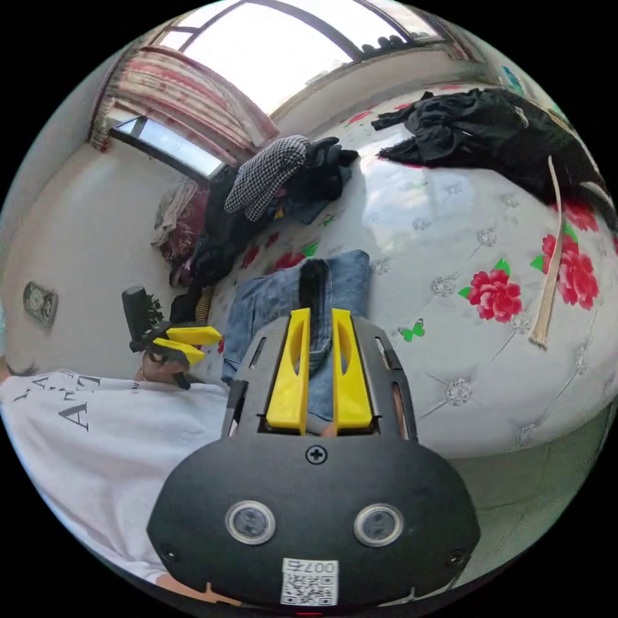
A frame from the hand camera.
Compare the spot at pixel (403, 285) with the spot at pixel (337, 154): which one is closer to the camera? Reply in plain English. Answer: The spot at pixel (403, 285) is nearer.
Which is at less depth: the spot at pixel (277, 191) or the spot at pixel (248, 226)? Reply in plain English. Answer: That's the spot at pixel (277, 191).
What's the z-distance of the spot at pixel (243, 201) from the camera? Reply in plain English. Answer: It's 22.3 inches away.
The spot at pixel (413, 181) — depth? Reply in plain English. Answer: 13.8 inches from the camera.
